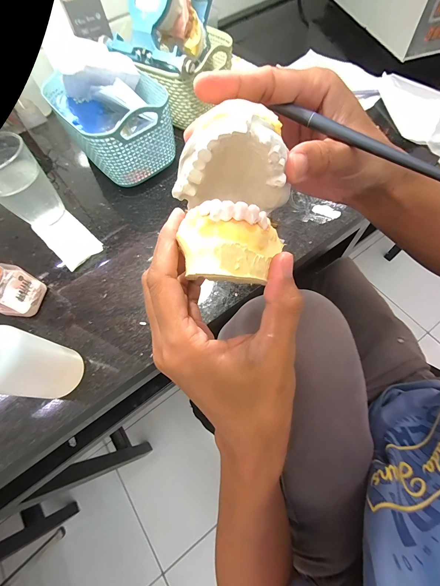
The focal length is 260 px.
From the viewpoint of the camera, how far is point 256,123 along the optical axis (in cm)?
13.3

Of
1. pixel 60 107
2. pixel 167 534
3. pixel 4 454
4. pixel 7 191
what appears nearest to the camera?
pixel 4 454

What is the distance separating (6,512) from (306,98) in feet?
1.803

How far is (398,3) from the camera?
42.7 cm

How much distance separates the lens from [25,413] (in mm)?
247

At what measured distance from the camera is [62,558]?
0.785m

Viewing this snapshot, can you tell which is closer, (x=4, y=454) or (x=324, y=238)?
(x=4, y=454)

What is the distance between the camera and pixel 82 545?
834 millimetres

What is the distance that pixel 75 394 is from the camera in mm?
247

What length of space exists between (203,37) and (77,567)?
1.358 meters

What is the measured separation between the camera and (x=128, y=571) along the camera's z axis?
0.882m

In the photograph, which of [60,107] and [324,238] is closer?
[324,238]

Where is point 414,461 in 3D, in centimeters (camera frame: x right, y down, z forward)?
(19.8, 17.2, 26.1)

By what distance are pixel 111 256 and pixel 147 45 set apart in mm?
269

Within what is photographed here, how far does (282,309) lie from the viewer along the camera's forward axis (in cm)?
13.5

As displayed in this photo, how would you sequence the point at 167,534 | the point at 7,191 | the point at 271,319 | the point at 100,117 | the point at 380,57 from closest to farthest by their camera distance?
the point at 271,319 < the point at 7,191 < the point at 100,117 < the point at 380,57 < the point at 167,534

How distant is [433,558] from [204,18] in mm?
632

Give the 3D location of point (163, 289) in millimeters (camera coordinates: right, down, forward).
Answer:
(-30, -2, 135)

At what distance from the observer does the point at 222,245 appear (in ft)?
0.394

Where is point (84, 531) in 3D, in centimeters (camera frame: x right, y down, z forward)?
(-45.4, 79.8, 85.9)

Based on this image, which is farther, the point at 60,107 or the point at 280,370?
the point at 60,107

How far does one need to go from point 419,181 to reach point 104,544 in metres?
1.297

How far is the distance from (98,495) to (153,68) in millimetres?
1256
